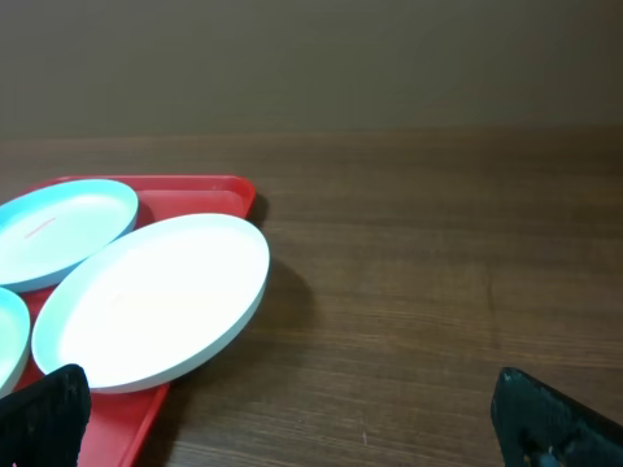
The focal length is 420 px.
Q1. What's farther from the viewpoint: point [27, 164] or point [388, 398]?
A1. point [27, 164]

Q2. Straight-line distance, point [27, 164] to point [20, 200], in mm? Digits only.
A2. 174

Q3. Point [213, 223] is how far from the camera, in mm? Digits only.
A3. 371

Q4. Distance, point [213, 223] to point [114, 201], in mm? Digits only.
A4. 170

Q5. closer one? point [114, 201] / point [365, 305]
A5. point [365, 305]

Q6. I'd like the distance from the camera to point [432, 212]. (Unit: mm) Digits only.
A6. 421

